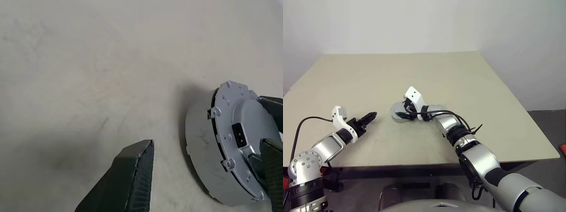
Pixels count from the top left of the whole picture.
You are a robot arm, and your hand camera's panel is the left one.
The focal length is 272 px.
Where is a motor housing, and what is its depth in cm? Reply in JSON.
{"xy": [197, 143], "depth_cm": 17.7}
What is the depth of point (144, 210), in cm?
8.3
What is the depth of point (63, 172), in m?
0.122
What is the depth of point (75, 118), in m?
0.139
